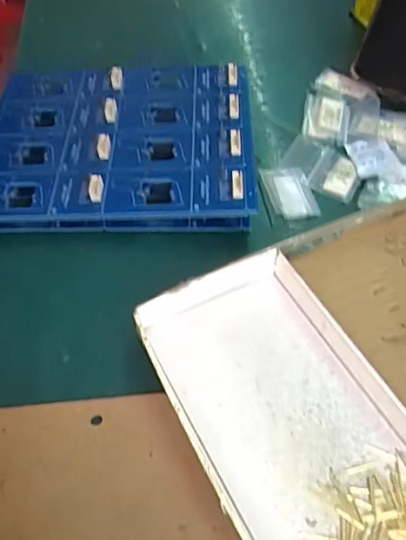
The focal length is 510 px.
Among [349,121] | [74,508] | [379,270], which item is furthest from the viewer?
[349,121]

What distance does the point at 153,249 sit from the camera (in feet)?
1.08

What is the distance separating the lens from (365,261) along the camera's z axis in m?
0.30

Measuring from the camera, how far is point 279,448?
24.5 centimetres

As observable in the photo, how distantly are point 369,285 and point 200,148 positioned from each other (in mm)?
143

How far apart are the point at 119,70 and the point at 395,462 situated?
1.092 feet

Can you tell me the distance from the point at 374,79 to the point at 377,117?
0.117ft

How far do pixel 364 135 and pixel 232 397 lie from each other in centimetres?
23.1

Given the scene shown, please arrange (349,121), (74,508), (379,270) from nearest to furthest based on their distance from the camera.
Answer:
(74,508) < (379,270) < (349,121)

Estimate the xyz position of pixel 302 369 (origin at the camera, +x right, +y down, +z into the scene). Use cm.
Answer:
(5.3, 5.3, 26.8)

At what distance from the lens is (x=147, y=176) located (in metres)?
0.34

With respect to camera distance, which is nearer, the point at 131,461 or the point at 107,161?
the point at 131,461

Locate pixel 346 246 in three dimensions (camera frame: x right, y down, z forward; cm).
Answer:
(8.6, -1.4, 30.9)

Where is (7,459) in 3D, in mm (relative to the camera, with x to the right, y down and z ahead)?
(-96, 94, 243)

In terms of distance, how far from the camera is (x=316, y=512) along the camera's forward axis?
0.748ft

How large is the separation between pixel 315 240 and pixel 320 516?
15.3 centimetres

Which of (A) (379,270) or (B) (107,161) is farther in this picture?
(B) (107,161)

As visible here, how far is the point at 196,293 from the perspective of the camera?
11.25 inches

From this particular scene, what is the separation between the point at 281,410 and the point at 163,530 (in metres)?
0.08

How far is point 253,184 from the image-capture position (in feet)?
1.07

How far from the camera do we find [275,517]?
22.6cm

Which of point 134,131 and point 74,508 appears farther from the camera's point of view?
point 134,131

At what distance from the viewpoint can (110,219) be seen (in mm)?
324
